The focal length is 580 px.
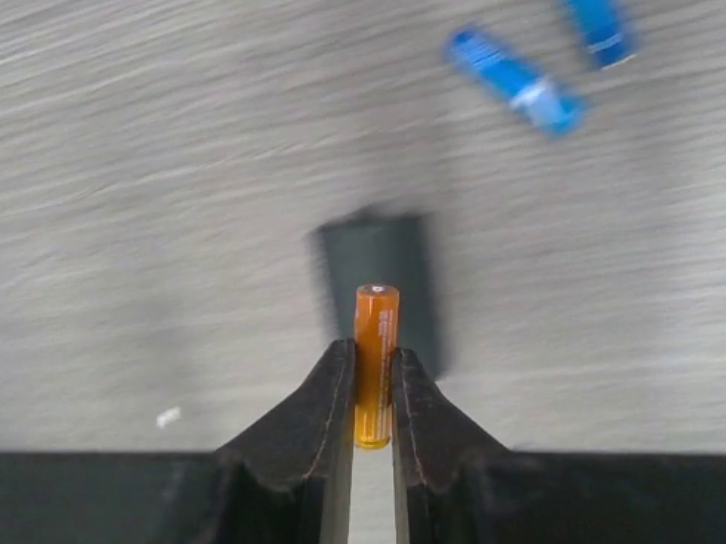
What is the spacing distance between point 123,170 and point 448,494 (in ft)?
0.654

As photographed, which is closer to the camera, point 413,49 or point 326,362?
point 326,362

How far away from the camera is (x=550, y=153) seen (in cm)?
16.9

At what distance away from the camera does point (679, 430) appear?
175 mm

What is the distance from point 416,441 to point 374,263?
0.106 metres

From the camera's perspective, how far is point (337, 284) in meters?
0.193

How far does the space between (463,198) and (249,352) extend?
95 millimetres

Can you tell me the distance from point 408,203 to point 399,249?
0.048ft

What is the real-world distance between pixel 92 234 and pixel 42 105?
0.161ft

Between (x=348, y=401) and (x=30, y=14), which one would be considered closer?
(x=348, y=401)

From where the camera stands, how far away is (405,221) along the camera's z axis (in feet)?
0.596

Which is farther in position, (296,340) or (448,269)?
(296,340)

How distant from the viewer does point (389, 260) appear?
0.186 m

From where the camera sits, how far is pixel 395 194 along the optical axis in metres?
0.185

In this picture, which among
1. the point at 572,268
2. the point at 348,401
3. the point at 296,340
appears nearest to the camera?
the point at 348,401

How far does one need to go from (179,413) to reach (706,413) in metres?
0.186

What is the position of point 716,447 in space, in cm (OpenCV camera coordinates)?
(11.0, 5.4, 17.2)

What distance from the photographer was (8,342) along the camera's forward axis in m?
0.244

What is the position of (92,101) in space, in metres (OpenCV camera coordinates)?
(-0.096, -0.060, 0.209)

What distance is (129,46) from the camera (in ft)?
0.657

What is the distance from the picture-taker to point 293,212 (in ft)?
0.642

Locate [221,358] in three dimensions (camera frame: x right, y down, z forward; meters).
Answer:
(-0.053, 0.032, 0.216)

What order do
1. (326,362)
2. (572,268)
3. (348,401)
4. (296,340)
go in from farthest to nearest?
(296,340), (572,268), (326,362), (348,401)
